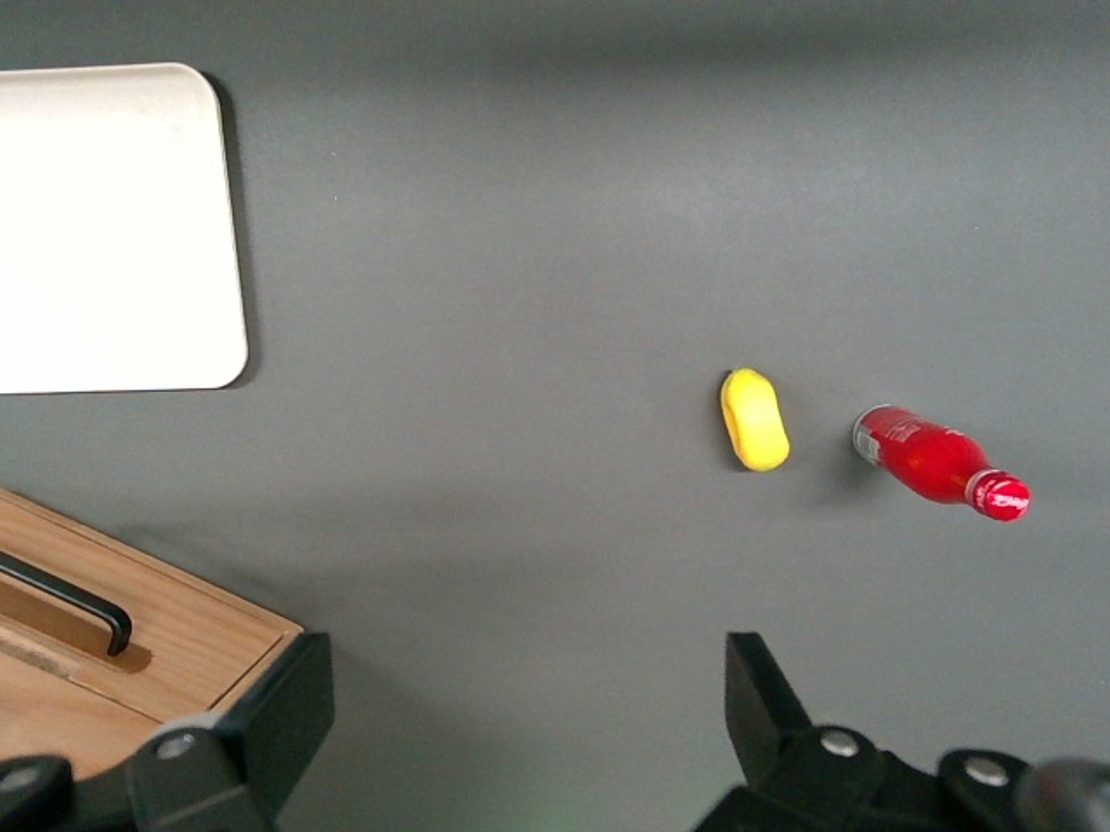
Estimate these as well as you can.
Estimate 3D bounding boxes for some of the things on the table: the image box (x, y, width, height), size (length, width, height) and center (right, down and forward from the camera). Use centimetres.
1. red bottle: [853, 406, 177, 116]; [4.2, 4.1, 18.6]; [26.3, 2.7, 47.8] cm

